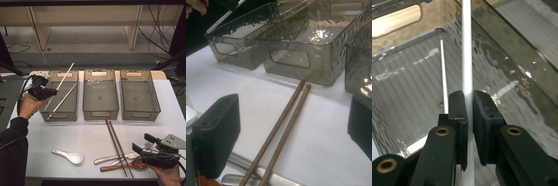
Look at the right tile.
Pixel (428,15) — depth? A rough figure will do.
=> 258 millimetres.
What's the 3D distance pixel (428,15) to pixel (517,20)? A rough figure will do.
=> 168 millimetres.
Which is further into the scene, pixel (431,126) or pixel (384,66)?
=> Pixel (384,66).
